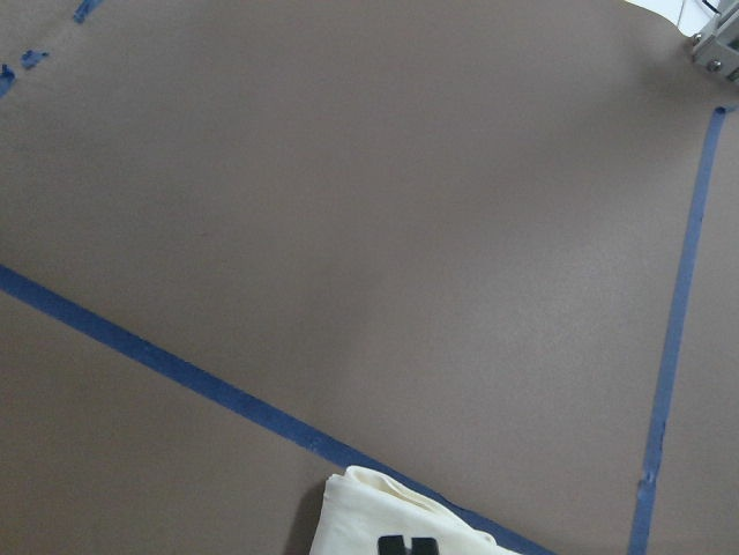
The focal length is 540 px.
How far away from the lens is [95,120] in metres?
0.288

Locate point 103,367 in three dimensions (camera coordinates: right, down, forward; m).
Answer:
(-0.121, 0.039, 0.244)

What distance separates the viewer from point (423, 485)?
0.834 ft

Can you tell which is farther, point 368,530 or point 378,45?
point 378,45

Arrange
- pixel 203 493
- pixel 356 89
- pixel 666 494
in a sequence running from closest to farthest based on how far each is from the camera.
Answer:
pixel 203 493, pixel 666 494, pixel 356 89

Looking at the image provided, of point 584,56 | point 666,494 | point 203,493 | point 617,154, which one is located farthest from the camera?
point 584,56

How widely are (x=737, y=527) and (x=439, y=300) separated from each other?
0.650ft

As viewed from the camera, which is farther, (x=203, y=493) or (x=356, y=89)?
(x=356, y=89)

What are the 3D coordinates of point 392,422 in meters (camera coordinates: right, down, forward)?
(0.011, 0.069, 0.262)

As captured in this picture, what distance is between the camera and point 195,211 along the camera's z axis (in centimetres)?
28.2

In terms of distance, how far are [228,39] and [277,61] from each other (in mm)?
32

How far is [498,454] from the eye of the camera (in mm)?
268

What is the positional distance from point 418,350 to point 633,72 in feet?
0.928

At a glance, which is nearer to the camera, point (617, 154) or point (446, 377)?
point (446, 377)

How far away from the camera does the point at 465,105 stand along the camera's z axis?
0.350 metres

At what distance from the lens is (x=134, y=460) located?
0.763 feet

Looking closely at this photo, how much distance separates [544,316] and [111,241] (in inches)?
9.19

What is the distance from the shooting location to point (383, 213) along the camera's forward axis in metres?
0.307

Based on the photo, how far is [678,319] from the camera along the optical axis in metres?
0.324

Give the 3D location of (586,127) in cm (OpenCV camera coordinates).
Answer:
(14.8, -10.4, 36.7)

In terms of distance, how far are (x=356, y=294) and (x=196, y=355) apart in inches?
3.35

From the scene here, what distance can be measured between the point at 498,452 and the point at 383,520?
68 mm

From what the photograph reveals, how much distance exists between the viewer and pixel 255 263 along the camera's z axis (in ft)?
0.914
